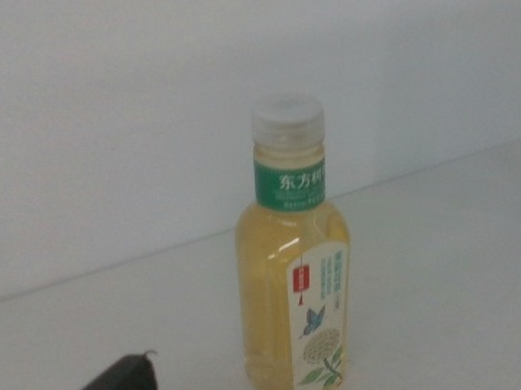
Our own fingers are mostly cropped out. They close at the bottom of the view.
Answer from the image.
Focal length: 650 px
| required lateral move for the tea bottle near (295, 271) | left |
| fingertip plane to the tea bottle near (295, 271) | 240 millimeters |
